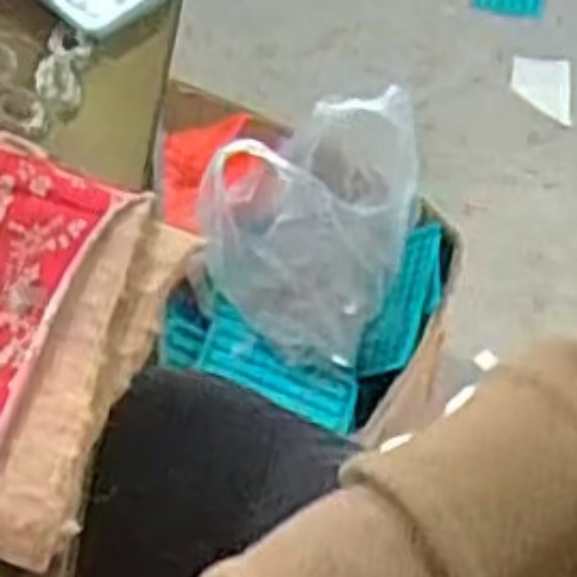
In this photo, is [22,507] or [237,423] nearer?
[22,507]

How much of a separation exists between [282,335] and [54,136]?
0.477 metres

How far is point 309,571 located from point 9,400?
0.579ft

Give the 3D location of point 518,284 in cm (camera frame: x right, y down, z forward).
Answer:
(25.3, -0.7, 140.1)

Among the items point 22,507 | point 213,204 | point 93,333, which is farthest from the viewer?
point 213,204

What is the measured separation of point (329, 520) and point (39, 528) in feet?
0.465

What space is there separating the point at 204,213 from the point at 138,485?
1.449 ft

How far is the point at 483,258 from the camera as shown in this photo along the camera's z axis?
1.405 meters

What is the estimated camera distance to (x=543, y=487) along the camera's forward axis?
0.288m

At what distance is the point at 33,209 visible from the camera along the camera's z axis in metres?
0.468

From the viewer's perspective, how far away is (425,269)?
100.2 cm

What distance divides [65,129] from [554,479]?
307mm

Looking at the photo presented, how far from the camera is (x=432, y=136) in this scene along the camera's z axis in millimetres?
1500

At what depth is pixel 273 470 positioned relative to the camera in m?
0.514

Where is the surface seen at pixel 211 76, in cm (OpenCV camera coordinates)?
(-10.0, -27.6, 158.3)

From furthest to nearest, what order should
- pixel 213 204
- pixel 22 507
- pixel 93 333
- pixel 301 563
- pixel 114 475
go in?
pixel 213 204
pixel 114 475
pixel 93 333
pixel 22 507
pixel 301 563

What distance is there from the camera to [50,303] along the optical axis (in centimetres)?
44.7

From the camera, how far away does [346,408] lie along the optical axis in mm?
1010

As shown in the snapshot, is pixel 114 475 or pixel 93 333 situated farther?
pixel 114 475

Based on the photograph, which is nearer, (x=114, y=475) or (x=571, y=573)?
(x=571, y=573)

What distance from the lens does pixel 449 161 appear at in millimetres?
1476

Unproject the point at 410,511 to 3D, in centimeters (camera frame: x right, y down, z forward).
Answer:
(2.7, 4.9, 28.6)
